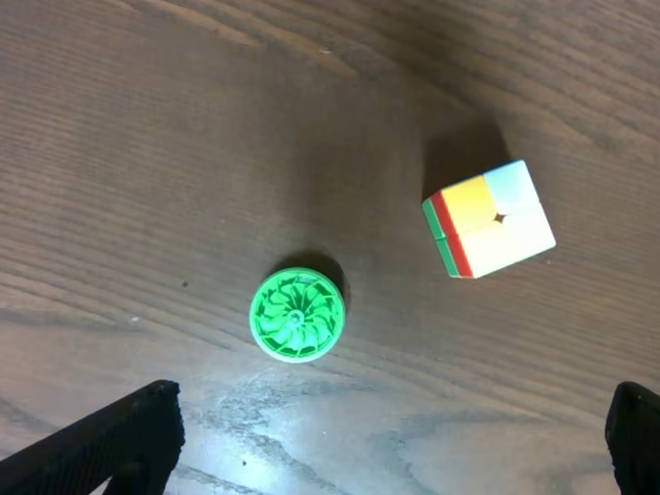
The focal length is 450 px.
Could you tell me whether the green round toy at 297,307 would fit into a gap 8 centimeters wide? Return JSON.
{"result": true}
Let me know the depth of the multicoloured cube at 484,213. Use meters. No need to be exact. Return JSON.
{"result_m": 0.23}
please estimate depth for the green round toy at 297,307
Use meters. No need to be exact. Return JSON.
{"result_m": 0.24}
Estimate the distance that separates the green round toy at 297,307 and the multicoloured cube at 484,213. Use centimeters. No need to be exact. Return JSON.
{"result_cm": 11}
